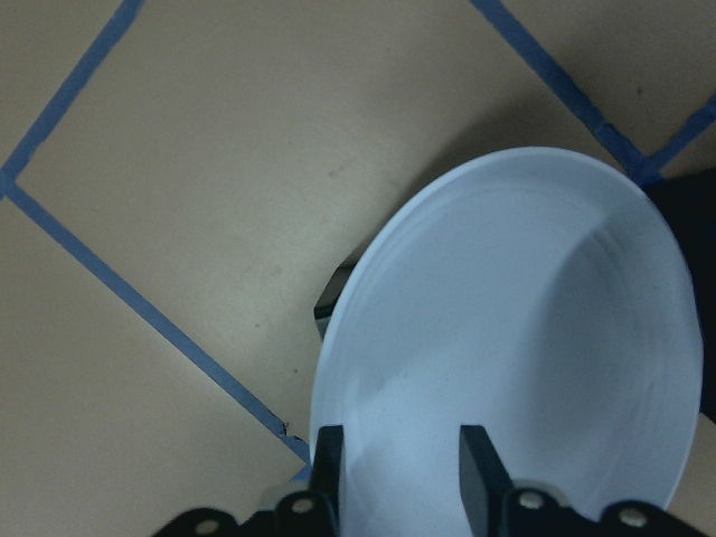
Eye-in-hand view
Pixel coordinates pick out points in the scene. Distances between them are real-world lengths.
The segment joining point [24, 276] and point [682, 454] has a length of 34.4cm.
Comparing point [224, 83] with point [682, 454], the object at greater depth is point [224, 83].
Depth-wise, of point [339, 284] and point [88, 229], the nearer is point [339, 284].
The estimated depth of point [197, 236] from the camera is 27.9cm.
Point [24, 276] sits 29.1cm from the camera.
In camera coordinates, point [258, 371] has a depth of 29.4cm.
